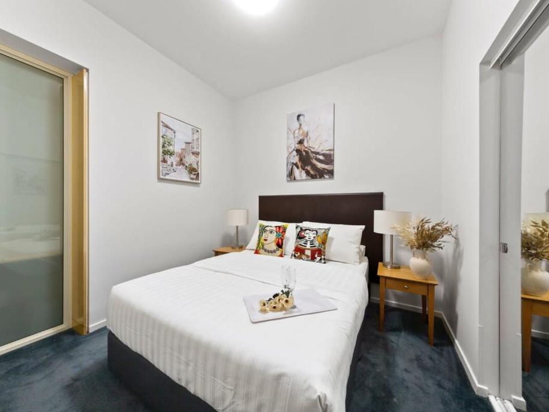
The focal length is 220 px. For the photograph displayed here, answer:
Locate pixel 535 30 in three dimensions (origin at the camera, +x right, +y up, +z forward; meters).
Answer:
(1.24, 0.83, 1.02)

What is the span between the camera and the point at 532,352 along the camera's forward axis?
45.7 inches

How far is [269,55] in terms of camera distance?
2672mm

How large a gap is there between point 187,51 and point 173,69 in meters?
0.33

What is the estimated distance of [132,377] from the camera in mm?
1348

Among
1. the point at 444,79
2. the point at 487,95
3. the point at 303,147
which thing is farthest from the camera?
the point at 303,147

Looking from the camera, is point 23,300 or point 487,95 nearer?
point 487,95

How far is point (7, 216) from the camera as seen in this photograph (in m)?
1.77

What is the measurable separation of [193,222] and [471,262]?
295 centimetres

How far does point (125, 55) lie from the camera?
2329 millimetres

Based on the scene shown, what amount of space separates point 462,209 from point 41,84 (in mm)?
3591

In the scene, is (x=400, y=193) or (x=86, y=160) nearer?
(x=86, y=160)

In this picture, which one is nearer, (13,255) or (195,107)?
(13,255)

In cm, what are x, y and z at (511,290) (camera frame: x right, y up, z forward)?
(135, -48, 123)

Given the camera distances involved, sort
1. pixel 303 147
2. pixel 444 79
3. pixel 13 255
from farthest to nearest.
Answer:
pixel 303 147 → pixel 444 79 → pixel 13 255

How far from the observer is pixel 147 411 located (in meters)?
1.25

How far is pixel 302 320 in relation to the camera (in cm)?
110

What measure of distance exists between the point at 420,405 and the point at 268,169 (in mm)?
2903

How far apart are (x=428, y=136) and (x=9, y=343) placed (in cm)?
420

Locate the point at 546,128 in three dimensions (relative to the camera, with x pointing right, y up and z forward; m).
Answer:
(1.26, 0.36, 1.00)

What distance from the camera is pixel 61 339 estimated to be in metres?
1.96

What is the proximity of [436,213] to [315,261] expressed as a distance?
139cm

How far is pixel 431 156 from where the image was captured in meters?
2.33
